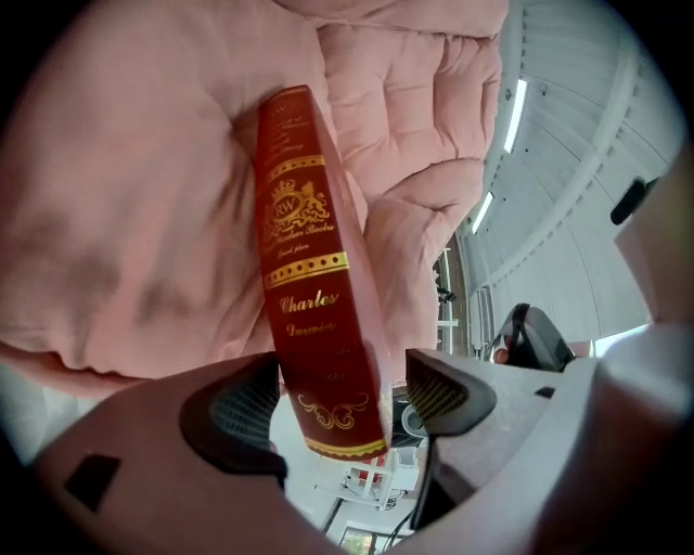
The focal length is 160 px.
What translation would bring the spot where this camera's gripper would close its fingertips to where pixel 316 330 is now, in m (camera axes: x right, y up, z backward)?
(-0.020, 0.032, 0.049)

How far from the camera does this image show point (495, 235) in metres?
2.88

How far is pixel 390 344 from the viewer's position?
0.23 m

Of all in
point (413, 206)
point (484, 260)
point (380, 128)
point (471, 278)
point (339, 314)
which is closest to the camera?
point (339, 314)

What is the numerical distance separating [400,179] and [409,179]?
29mm

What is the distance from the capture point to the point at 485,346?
2.76 m

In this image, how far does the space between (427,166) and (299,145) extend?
0.45 metres

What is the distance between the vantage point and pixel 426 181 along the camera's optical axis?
0.38 meters

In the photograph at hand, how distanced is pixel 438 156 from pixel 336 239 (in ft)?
1.64

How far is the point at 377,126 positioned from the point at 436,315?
1.256 ft

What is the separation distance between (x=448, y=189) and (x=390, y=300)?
37.3cm

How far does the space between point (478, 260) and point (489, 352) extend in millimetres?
2256

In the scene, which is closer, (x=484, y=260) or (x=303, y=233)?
(x=303, y=233)

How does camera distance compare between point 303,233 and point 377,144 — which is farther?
point 377,144

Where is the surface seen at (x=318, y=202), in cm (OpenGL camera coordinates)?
(-1.2, 3.0, -6.5)

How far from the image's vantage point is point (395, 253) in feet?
0.94

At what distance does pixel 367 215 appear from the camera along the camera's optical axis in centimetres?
33.8

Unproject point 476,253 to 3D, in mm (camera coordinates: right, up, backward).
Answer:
(3427, 556, -3638)

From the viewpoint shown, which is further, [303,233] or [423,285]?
[423,285]

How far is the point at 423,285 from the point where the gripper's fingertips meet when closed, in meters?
0.21

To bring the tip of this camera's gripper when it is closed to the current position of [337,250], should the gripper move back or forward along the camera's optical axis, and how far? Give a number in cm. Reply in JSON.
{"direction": "back", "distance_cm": 4.7}

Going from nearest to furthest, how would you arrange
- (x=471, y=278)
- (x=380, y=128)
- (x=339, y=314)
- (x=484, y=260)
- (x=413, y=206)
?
(x=339, y=314), (x=380, y=128), (x=413, y=206), (x=484, y=260), (x=471, y=278)

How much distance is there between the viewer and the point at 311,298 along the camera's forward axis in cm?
6.1

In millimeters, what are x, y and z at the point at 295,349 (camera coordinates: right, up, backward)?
(-21, -31, -63)

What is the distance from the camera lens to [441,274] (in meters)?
3.96

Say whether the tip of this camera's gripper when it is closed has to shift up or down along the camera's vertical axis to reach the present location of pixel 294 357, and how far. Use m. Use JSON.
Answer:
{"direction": "up", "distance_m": 0.019}

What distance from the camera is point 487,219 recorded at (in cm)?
310.8
